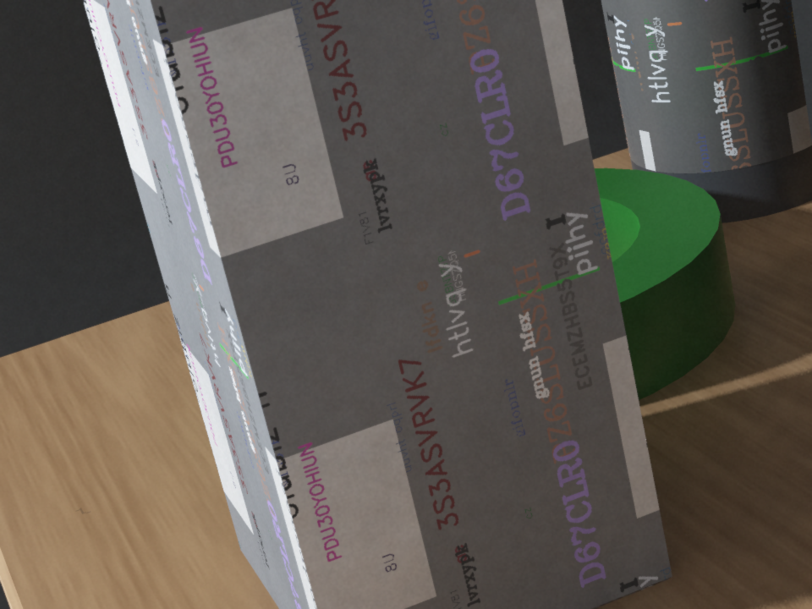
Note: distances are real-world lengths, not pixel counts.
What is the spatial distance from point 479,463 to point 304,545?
0.033 metres

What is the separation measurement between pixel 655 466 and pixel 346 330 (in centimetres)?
10.4

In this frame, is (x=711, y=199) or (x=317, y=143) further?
(x=711, y=199)

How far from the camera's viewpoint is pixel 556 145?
11.90 inches

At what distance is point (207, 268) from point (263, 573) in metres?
0.082

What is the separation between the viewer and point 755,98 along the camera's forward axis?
1.590ft

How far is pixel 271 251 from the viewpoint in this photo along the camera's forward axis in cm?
29.0

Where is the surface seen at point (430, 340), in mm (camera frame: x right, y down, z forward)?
(4, 6, 304)

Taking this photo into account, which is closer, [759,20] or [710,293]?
[710,293]

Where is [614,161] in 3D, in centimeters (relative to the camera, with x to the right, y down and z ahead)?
(6.5, -4.5, 57.0)

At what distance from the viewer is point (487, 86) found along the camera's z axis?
29.5 cm

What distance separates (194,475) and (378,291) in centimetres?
13.8

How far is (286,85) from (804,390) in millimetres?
161

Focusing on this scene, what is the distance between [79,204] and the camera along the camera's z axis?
579 mm

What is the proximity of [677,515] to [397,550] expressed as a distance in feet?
0.228

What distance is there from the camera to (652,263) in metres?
0.416

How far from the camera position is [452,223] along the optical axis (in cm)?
30.0

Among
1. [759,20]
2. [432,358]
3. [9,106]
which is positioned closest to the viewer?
[432,358]

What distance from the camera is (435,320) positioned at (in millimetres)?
304

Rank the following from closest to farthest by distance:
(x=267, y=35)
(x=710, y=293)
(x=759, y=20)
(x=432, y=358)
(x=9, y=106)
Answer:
(x=267, y=35)
(x=432, y=358)
(x=710, y=293)
(x=759, y=20)
(x=9, y=106)

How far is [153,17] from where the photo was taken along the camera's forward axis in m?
0.275

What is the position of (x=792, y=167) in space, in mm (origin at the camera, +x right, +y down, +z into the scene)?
(105, -37, 494)
